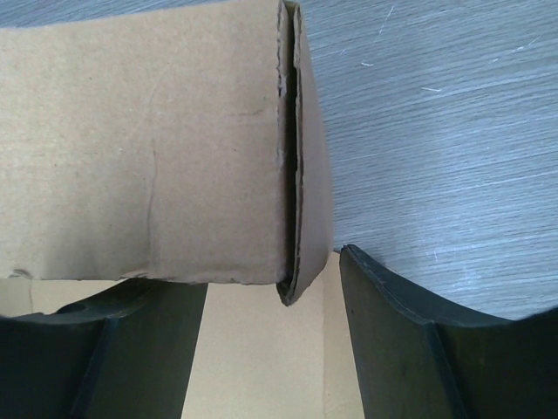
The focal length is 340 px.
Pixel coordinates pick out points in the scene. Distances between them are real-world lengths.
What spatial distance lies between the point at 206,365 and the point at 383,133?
8.65 inches

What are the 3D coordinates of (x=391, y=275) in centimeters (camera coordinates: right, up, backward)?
(3.4, -2.0, -10.5)

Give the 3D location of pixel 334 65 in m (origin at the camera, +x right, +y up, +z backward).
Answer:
(0.038, 0.103, -0.242)

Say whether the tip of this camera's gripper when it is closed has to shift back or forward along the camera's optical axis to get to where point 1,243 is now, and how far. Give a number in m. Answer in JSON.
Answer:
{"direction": "back", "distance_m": 0.063}

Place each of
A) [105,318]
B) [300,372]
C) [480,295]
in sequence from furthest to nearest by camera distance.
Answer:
[300,372] > [480,295] > [105,318]

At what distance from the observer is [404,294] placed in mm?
89

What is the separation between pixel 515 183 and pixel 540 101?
0.055 m

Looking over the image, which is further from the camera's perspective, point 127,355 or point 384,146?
point 384,146

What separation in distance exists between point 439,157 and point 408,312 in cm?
18.5

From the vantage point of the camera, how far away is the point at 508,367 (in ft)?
0.150

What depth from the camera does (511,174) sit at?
0.225 meters

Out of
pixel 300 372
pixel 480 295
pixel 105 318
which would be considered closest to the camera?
pixel 105 318

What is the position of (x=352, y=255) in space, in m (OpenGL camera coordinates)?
(0.027, -0.017, -0.126)

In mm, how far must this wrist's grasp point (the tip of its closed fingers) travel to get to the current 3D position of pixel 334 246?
106

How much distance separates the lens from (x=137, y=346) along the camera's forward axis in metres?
0.075

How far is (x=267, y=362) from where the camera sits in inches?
10.15

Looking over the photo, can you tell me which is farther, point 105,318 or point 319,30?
point 319,30

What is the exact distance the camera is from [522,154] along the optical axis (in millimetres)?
223

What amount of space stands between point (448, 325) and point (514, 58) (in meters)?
0.237

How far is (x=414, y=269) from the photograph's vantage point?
23.7cm

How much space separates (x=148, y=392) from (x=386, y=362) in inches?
2.35

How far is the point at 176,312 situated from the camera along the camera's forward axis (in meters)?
0.102

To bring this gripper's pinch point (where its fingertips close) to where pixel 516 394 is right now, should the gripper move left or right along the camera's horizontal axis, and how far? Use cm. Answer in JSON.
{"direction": "right", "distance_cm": 3.4}

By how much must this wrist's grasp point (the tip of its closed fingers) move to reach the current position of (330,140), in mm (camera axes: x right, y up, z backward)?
(38, 67, -95)

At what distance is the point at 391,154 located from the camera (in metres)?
0.238

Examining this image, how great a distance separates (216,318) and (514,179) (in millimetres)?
233

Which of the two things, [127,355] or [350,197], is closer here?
[127,355]
